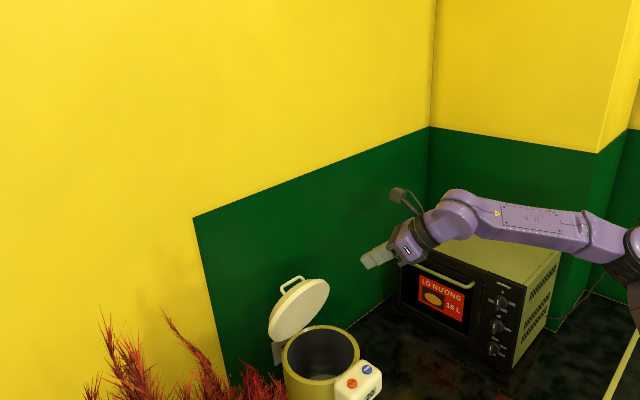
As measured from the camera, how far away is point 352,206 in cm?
118.1

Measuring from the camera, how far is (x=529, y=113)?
1.110 meters

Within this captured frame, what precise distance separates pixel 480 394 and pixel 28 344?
3.438ft

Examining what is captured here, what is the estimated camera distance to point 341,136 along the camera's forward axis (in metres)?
1.074

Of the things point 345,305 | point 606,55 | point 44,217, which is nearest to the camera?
point 44,217

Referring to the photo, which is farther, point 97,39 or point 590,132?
point 590,132

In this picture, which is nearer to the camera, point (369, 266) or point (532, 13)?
point (369, 266)

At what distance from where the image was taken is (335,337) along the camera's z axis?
3.259 feet

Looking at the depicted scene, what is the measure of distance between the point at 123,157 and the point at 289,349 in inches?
22.20

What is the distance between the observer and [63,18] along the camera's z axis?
1.942 ft

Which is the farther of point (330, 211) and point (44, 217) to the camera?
point (330, 211)

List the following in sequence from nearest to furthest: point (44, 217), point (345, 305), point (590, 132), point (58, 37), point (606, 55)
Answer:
point (58, 37) → point (44, 217) → point (606, 55) → point (590, 132) → point (345, 305)

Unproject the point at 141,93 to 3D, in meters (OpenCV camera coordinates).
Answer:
(-0.310, -0.185, 0.695)

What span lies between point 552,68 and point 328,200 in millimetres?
673

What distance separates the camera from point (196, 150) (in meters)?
0.795

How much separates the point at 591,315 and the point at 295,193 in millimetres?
1084

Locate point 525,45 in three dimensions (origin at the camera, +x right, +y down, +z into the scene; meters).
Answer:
(0.544, -0.409, 1.061)

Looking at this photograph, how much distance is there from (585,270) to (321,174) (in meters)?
0.979

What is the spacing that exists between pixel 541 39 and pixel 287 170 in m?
0.735

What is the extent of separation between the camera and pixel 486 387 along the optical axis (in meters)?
1.099

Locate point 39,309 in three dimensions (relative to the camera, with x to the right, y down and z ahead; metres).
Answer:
(-0.473, 0.185, 0.675)

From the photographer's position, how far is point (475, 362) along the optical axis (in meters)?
1.178

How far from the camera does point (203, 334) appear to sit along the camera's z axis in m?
0.931
